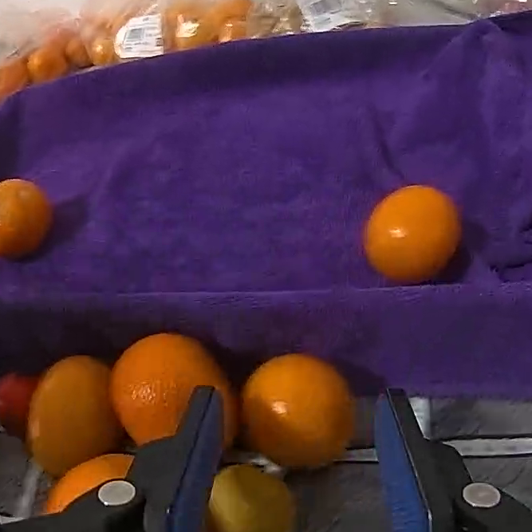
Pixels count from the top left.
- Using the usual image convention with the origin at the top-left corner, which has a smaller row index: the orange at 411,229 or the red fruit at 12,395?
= the orange
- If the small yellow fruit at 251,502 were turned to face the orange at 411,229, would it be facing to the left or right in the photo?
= right
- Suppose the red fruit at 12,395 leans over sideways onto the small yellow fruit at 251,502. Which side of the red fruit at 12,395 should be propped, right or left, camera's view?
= right
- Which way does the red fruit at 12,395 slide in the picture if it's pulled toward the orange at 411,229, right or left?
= right
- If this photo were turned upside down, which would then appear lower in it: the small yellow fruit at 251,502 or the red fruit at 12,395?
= the red fruit
